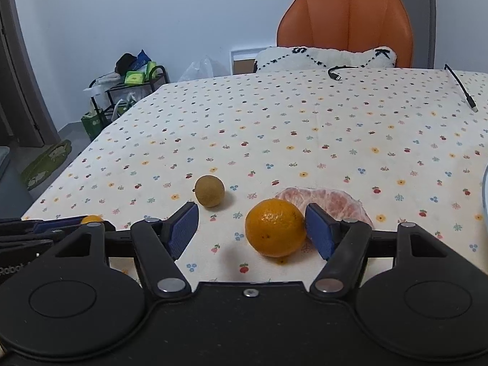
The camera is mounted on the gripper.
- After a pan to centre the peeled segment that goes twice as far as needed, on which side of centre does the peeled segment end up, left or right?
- Left.
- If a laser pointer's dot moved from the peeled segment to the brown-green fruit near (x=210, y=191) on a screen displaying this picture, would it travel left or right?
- Left.
